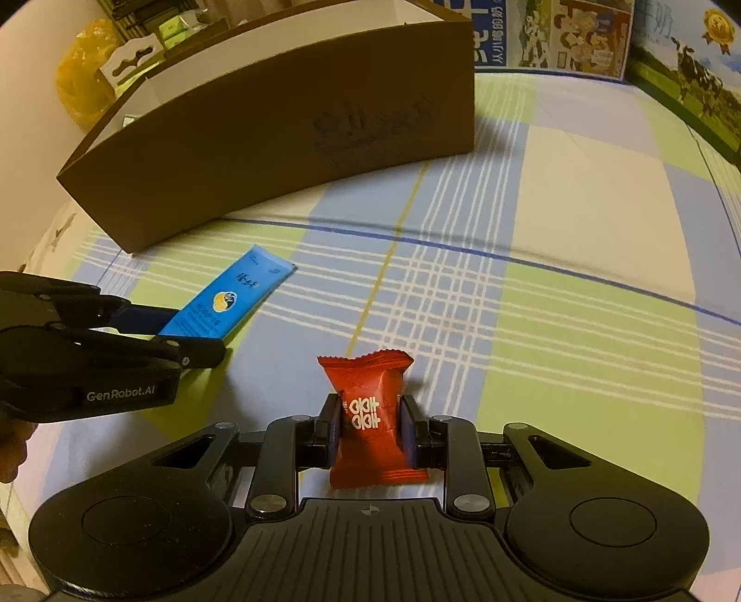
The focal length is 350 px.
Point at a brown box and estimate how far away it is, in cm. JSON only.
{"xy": [315, 92], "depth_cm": 19.0}
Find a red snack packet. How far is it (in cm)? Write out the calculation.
Position in the image: (369, 383)
Edges: (366, 355), (379, 484)
Apparent size = √((379 - 366)² + (484 - 355)²) = 130 px
Actual size ≈ 5.3 cm
Distance = focal length · actual size / apparent size = 350 · 5.3 / 130 = 14.3 cm
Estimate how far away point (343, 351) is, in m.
0.192
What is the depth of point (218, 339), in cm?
19.8
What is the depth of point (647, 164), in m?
0.220
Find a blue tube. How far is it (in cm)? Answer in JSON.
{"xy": [253, 277], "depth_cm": 22.7}
